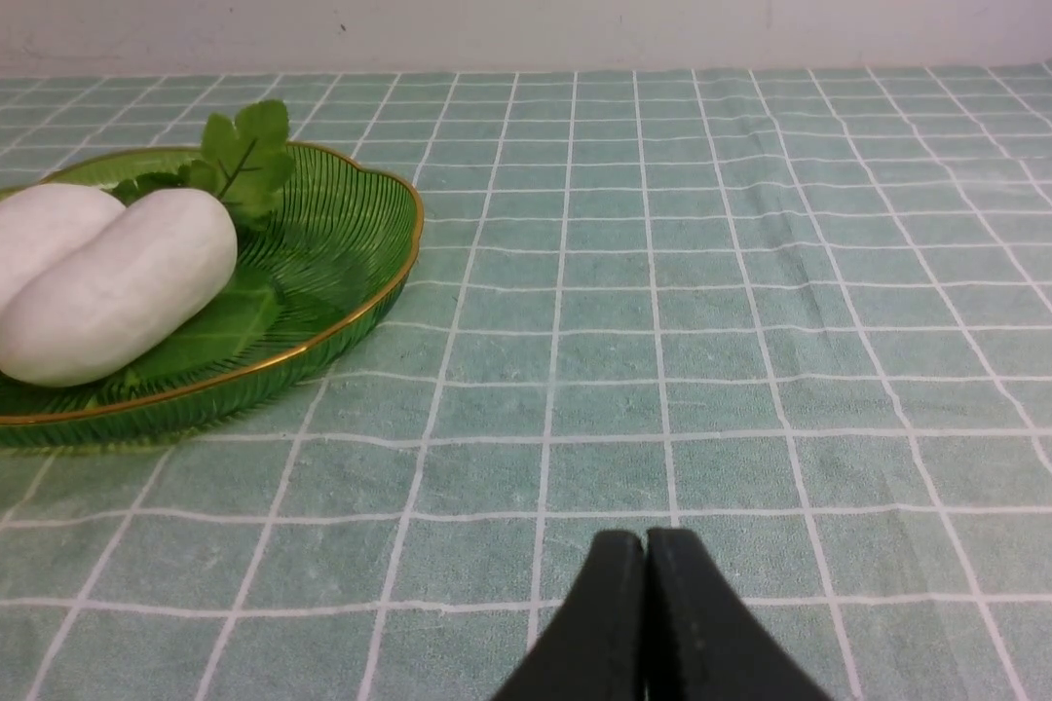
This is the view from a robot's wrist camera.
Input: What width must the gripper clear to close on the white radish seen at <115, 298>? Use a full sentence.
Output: The estimated width of the white radish seen at <115, 298> is 50 mm.
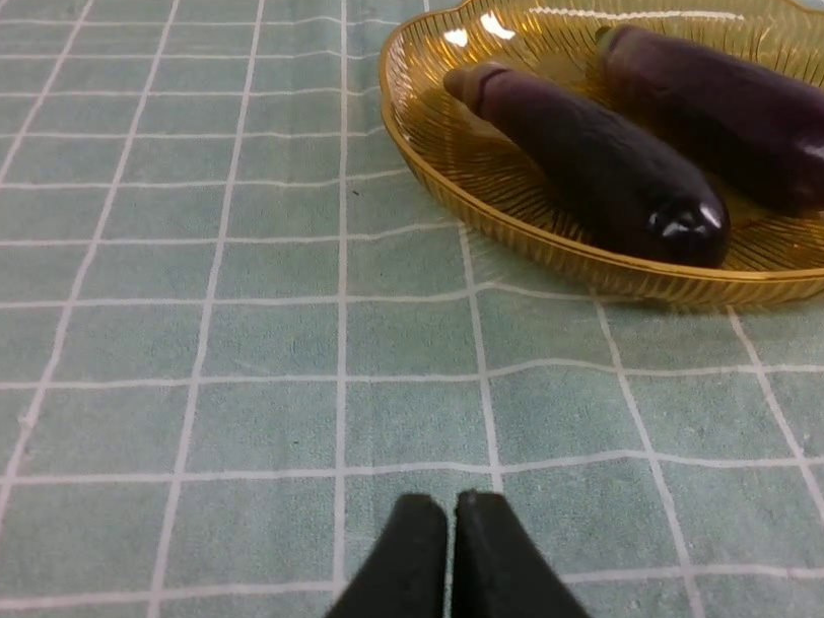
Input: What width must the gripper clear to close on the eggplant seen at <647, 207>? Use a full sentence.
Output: The estimated width of the eggplant seen at <647, 207> is 40 mm.
